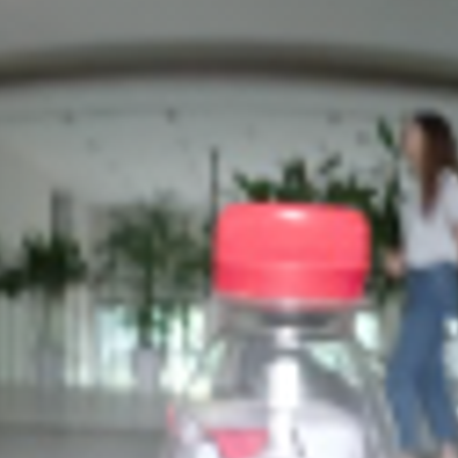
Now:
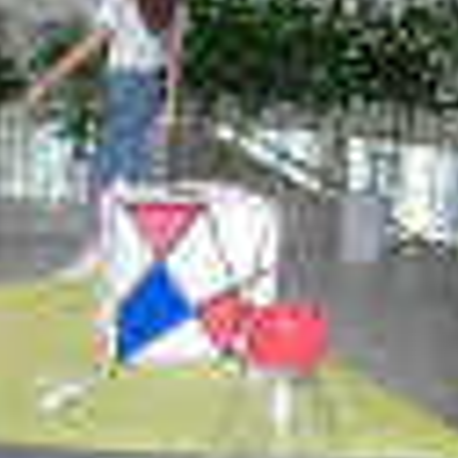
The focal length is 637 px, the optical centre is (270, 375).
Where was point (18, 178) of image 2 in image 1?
[84, 365]
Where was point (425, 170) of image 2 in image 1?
out of view
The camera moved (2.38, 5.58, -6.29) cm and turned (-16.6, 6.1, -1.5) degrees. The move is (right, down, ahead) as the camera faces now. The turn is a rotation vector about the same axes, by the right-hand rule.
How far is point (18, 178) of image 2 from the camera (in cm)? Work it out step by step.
Match in image 1: (84, 365)
Lens distortion: too large to triangulate
Depth ≈ 587.1 cm
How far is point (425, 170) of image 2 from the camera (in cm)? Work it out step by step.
Match in image 1: out of view, so can't triangulate
Depth ≈ 505.4 cm
